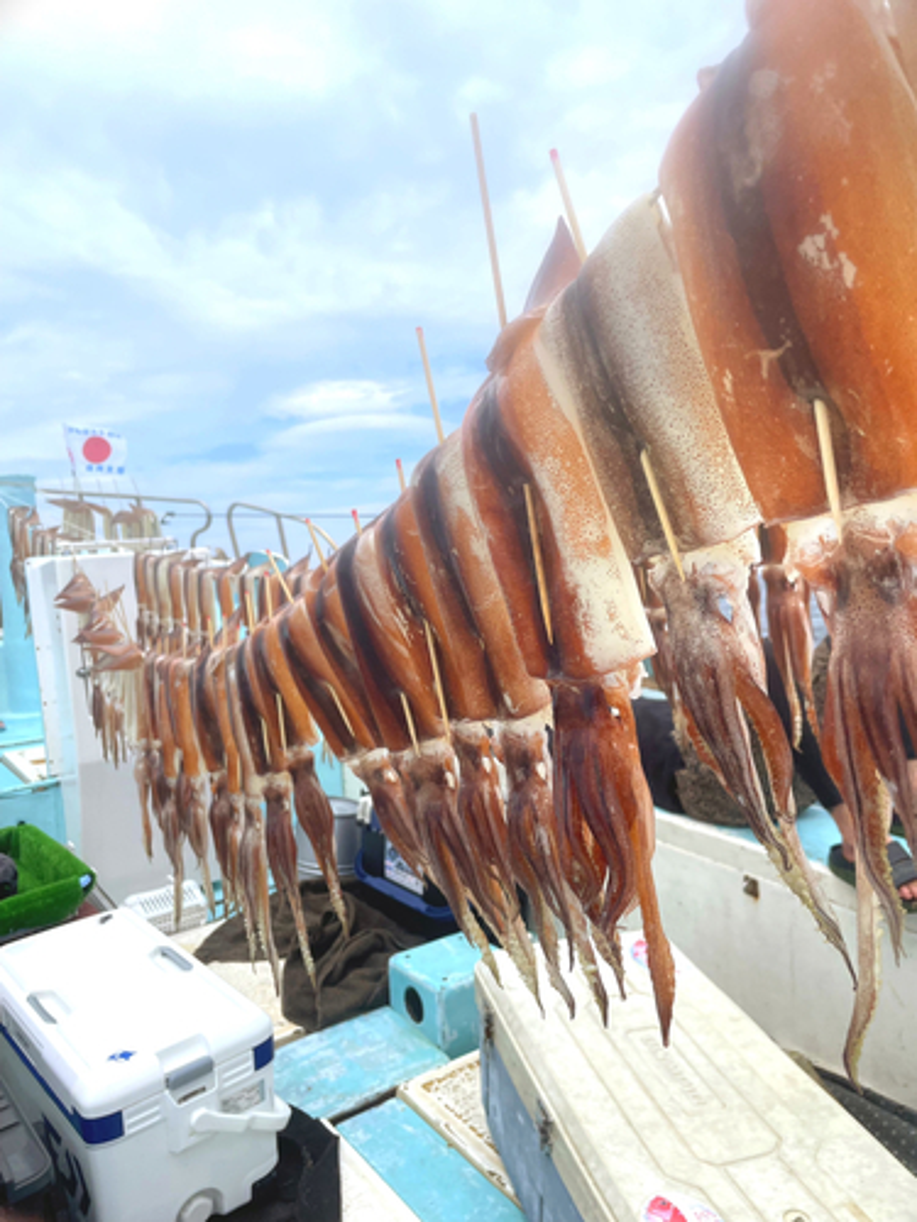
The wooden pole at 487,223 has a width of 0.5 centimetres.
